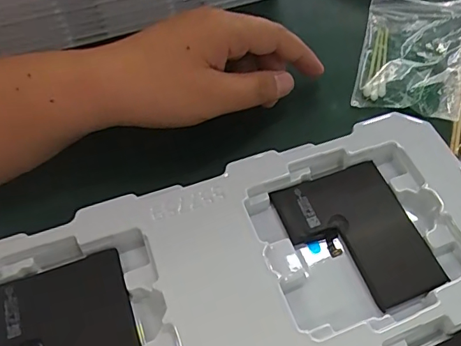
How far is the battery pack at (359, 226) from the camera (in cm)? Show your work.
Endpoints: (315, 178), (398, 305)
Actual span: about 7.5 cm
Span in pixels = sqrt((398 - 315)^2 + (305 - 178)^2) = 152 px
Focal length: about 460 px
Depth = focal length * actual span / span in pixels = 460 * 7.5 / 152 = 22.7 cm
